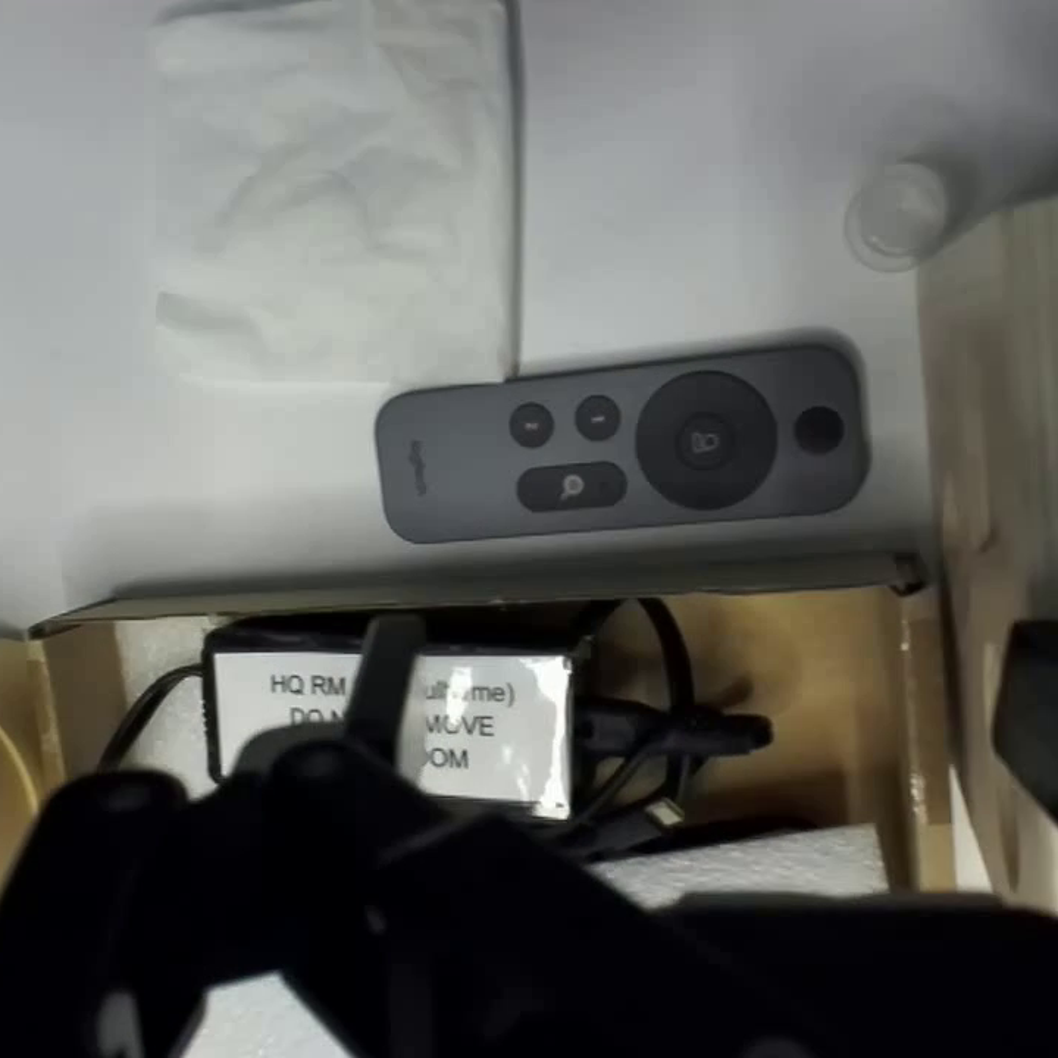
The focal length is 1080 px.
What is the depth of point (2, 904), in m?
0.09
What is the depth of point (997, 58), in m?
0.27
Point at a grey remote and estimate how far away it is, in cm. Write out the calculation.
Position in the image: (622, 443)
Edges: (379, 473), (862, 422)
Apparent span = √((862 - 379)² + (473 - 422)²) = 486 px
Real span ≈ 14.1 cm
Distance = focal length · real span / apparent span = 1080 · 14.1 / 486 = 31.3 cm
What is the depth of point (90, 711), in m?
0.37
